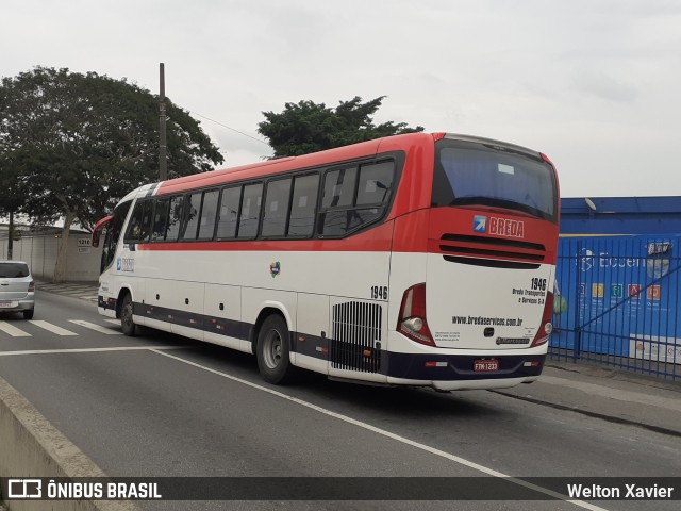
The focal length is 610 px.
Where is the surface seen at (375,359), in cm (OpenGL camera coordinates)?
(40, -119, -703)

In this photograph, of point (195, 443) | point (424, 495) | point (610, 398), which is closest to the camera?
point (424, 495)

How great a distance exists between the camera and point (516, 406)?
27.2ft

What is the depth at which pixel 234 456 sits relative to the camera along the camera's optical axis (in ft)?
18.3

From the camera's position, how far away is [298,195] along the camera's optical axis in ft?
28.3

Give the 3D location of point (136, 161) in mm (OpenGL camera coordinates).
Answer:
(-10180, 4705, -30641)

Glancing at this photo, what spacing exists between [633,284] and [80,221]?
30.3m

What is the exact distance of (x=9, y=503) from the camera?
439 cm

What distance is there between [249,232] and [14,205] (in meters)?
25.9

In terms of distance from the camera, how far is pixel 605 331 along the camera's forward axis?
1115 cm

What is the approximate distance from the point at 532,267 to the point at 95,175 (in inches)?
997

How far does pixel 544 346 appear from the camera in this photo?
305 inches

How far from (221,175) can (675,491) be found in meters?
8.08

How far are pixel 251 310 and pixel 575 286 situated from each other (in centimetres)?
630

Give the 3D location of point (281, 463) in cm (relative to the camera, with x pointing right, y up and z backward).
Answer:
(-52, -183, -541)

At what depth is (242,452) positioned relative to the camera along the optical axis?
5.68m

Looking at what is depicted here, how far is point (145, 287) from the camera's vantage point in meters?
13.0

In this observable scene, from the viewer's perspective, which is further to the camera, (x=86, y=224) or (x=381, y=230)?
(x=86, y=224)

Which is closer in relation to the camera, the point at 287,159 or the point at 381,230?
the point at 381,230

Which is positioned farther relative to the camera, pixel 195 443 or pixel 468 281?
pixel 468 281

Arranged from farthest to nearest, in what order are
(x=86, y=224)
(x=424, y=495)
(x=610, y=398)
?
(x=86, y=224), (x=610, y=398), (x=424, y=495)

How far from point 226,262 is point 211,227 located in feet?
2.93

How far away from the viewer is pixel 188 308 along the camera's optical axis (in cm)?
1125
